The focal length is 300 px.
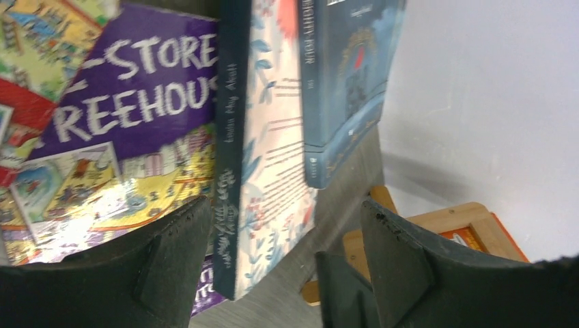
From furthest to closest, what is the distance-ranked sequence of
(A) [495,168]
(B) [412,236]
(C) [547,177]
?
(A) [495,168] → (C) [547,177] → (B) [412,236]

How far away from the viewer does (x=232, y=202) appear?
0.566 ft

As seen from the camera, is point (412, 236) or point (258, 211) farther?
point (258, 211)

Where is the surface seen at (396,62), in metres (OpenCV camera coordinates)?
(0.128, -0.123, 0.350)

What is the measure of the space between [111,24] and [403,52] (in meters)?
0.30

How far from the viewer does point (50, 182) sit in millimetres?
125

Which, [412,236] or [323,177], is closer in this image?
[412,236]

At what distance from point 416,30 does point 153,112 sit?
283 millimetres

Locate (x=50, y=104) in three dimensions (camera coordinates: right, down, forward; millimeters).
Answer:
(-84, -21, 103)

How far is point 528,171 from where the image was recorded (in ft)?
1.17

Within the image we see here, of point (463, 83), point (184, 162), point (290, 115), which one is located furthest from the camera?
point (463, 83)

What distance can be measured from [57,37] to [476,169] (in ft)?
1.50

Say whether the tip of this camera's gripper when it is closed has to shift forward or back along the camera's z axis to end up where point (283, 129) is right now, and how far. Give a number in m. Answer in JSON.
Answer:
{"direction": "forward", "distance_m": 0.044}

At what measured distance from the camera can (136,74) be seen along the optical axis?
0.14m

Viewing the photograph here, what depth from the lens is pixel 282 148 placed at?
19.8cm

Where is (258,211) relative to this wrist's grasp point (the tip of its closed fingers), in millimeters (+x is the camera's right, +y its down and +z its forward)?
(-17, 11, 39)

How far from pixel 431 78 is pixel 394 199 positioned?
0.31 meters

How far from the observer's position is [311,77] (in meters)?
0.20

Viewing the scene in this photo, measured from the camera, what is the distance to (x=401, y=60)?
344 millimetres

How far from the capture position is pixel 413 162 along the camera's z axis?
0.47 m

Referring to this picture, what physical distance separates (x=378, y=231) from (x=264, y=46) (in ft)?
0.35

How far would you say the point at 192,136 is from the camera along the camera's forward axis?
16.8cm

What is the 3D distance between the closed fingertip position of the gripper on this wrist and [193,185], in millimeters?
64

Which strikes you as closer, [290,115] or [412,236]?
[412,236]

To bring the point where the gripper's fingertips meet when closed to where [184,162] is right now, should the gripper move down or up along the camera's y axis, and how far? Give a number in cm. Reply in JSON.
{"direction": "up", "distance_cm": 2.0}

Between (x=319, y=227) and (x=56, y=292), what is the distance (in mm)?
345

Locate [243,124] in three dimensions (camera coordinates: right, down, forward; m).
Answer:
(-0.024, -0.022, 0.158)
